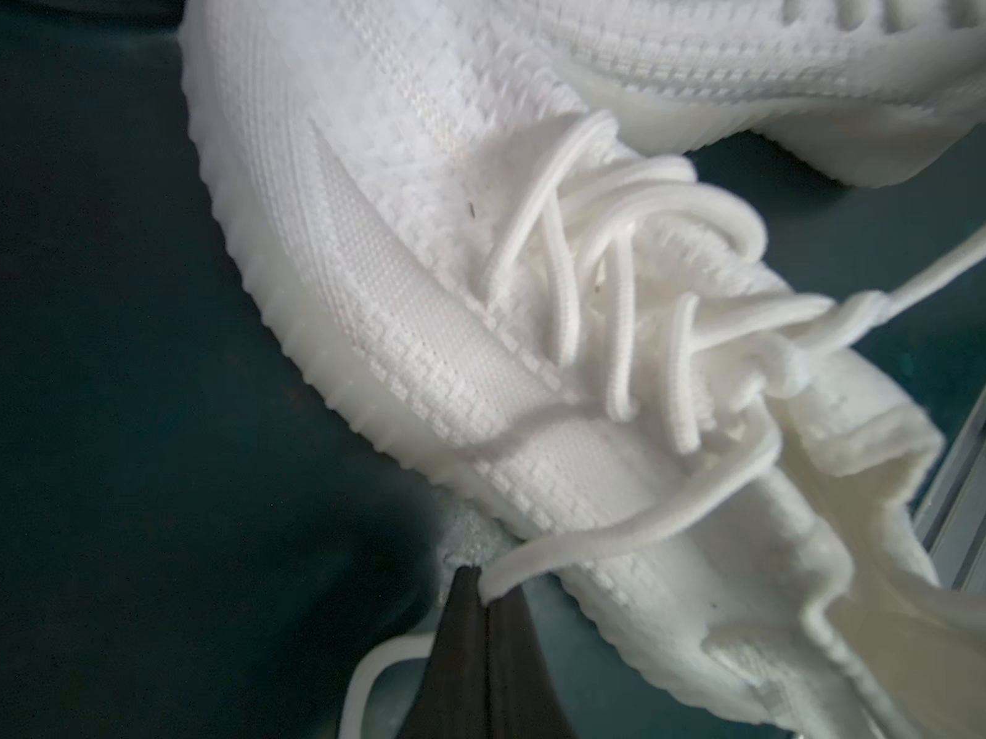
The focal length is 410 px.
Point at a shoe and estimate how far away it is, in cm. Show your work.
Pixel: (520, 298)
Edge pixels: (496, 597), (685, 160)
Span in the image = √((685 - 496)² + (597 - 160)²) = 476 px
True span ≈ 9.0 cm
Distance from the camera = focal length · true span / span in the image = 410 · 9.0 / 476 = 7.8 cm
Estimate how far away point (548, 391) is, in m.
0.089
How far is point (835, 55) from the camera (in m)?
0.121
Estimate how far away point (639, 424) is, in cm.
8.5
